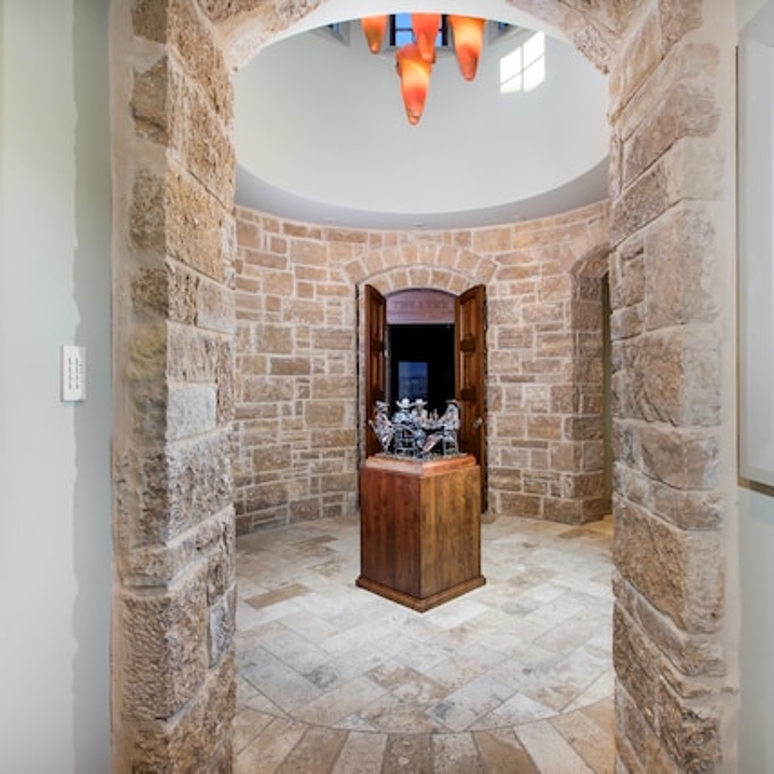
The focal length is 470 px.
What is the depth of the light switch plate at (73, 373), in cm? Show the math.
Opposite edges: (73, 345), (73, 403)
Physical span: about 12.2 cm
Span in pixels = 403 - 345 = 58 px
Depth = focal length * physical span / span in pixels = 470 * 12.2 / 58 = 98.9 cm
